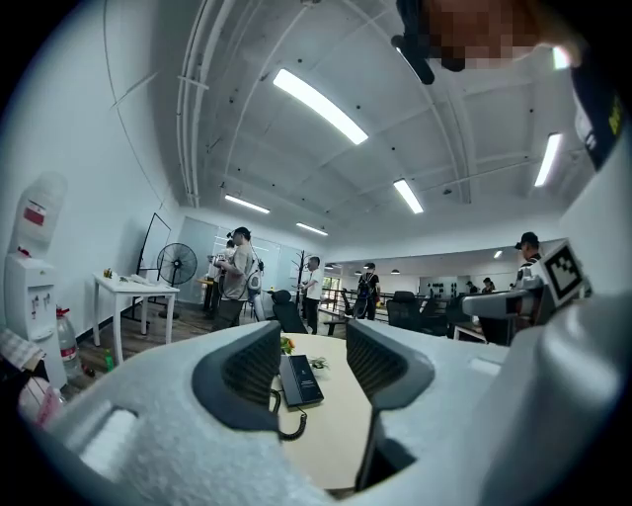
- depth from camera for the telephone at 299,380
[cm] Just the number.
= 38.8
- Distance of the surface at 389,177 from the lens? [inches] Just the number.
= 122.4
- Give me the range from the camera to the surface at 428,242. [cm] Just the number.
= 357.1
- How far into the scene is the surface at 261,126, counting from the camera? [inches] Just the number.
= 86.9
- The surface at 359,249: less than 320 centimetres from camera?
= No
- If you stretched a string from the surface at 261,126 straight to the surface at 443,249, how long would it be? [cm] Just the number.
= 503.7
